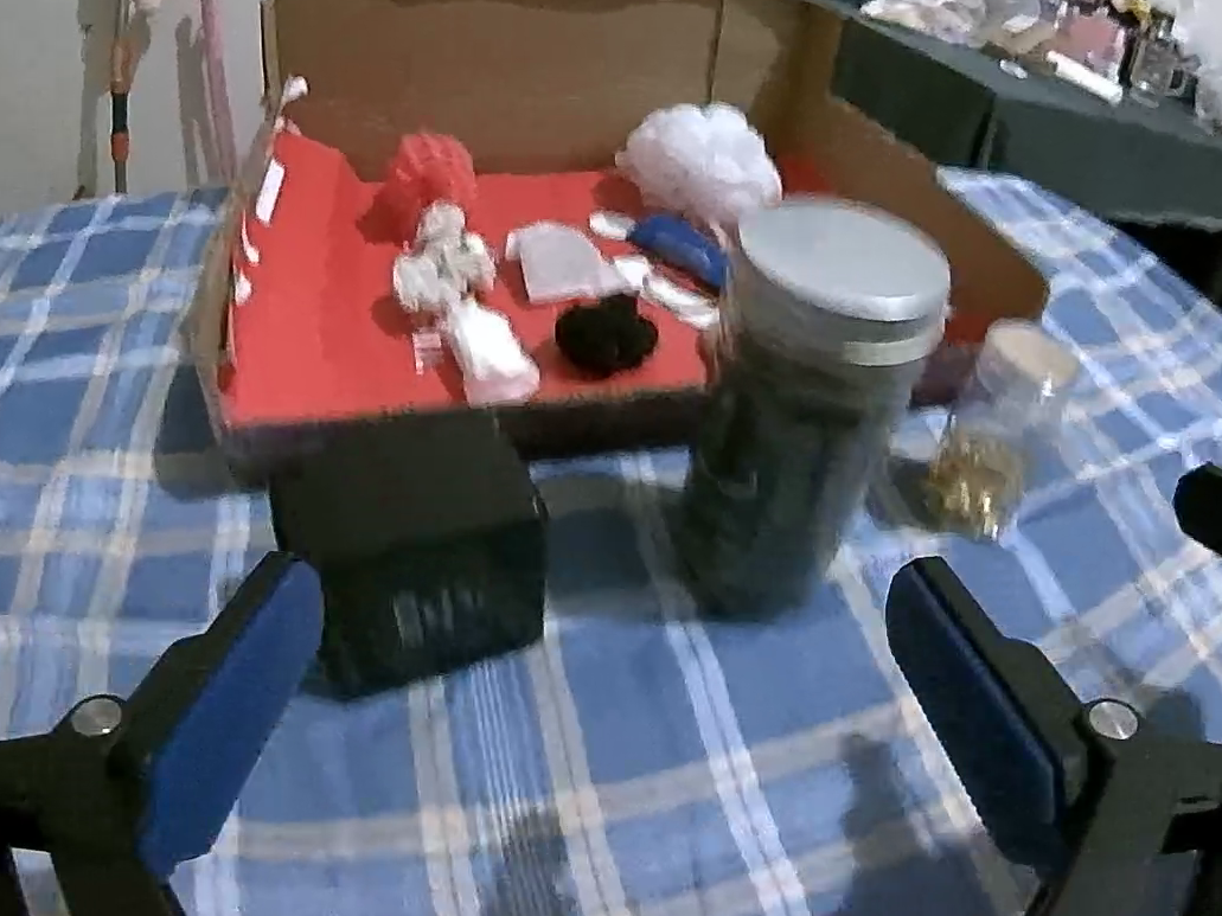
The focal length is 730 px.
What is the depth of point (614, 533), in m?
0.256
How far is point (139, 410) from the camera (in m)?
0.272
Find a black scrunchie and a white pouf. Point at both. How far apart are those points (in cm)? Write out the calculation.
Black scrunchie: at (603, 335), depth ≈ 29.9 cm
White pouf: at (702, 161), depth ≈ 39.7 cm
Gap in the image plane ≈ 11.6 cm
Depth gap = 39.7 - 29.9 = 9.8 cm
Total distance = √(gap in the image plane² + depth gap²) = √(11.6² + 9.8²) = 15.2 cm
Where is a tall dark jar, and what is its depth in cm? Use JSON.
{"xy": [797, 434], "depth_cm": 18.2}
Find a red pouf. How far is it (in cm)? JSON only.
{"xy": [429, 179], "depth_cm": 36.5}
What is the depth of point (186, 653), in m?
0.076
